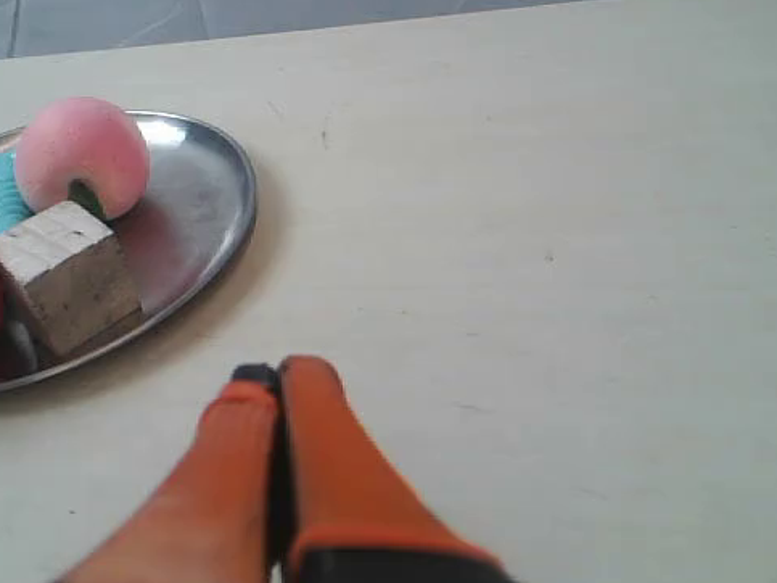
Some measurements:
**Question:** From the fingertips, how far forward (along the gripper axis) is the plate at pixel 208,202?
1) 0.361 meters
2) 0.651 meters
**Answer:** 1

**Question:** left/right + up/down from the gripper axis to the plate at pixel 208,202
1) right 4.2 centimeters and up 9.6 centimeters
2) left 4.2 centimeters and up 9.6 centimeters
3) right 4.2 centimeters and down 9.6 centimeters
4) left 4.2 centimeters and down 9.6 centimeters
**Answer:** 4

